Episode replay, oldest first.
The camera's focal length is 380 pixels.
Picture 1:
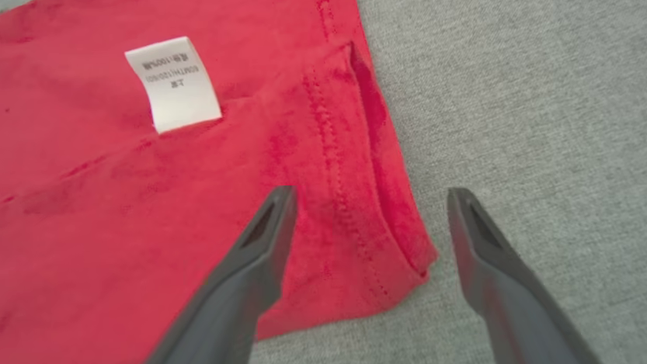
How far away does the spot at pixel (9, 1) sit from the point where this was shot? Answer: about 32.6 cm
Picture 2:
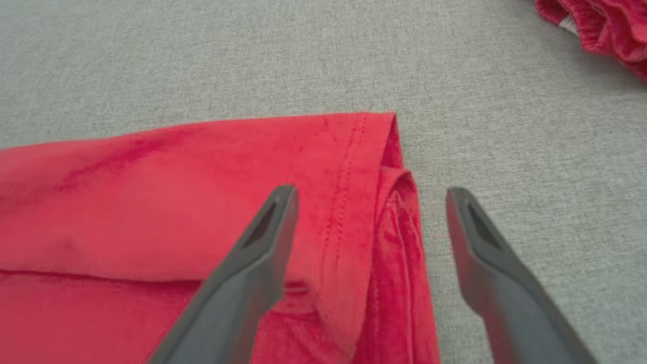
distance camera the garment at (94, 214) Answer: about 17.7 cm
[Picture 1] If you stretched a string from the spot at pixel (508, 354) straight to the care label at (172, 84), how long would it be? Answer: about 14.1 cm
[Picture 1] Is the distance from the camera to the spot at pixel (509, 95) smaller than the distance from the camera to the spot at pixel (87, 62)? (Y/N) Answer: Y
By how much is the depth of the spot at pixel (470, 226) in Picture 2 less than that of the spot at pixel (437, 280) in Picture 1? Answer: 3.6 cm
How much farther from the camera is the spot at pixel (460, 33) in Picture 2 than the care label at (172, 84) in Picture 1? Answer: 7.0 cm
